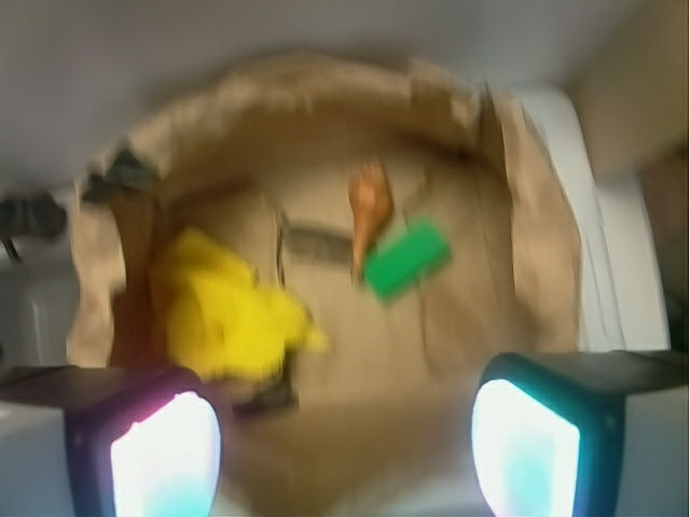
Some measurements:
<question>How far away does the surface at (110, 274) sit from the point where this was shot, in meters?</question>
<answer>0.170</answer>
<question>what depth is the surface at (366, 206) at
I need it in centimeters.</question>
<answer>24.5</answer>
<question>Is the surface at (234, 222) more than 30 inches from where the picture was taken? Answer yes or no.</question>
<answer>No.</answer>
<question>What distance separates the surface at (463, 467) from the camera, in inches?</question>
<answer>9.6</answer>
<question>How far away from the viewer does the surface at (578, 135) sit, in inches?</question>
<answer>9.8</answer>
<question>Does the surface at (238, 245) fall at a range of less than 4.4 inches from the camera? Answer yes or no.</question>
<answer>No.</answer>
